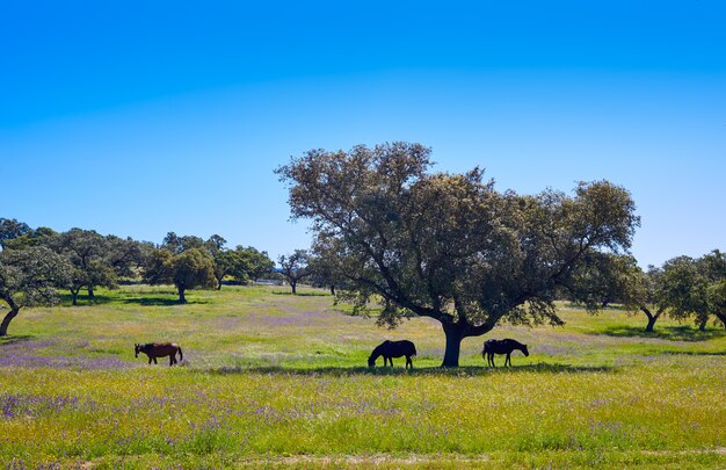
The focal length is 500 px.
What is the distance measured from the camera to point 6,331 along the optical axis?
52.4 meters

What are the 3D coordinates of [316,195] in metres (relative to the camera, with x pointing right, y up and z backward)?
(-2.85, 2.39, -30.11)

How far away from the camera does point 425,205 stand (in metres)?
28.9

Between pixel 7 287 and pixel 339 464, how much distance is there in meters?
53.1

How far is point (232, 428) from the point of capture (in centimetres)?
1291

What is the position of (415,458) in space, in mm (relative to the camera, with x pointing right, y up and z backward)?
(1210, -5133, -11383)

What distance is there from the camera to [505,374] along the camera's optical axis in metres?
25.0

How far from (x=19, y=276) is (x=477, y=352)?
1854 inches

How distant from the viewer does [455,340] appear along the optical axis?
31547mm

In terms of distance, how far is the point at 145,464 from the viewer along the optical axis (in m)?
10.5

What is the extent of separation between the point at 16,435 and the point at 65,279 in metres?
51.4

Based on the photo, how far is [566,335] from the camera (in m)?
61.5

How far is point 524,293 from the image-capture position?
3031cm

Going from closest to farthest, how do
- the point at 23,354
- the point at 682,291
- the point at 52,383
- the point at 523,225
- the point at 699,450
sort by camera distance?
the point at 699,450
the point at 52,383
the point at 523,225
the point at 23,354
the point at 682,291

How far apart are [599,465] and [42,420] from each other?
13.9 metres

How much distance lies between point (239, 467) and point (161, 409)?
555 centimetres

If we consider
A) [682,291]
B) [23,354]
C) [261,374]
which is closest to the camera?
[261,374]

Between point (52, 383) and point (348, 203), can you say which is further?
point (348, 203)

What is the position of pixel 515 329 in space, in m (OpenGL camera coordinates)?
(21.16, -13.03, -68.88)

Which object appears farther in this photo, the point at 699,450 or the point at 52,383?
the point at 52,383

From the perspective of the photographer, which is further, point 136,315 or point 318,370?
point 136,315

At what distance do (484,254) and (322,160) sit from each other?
440 inches

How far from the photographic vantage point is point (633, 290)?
99.4 feet
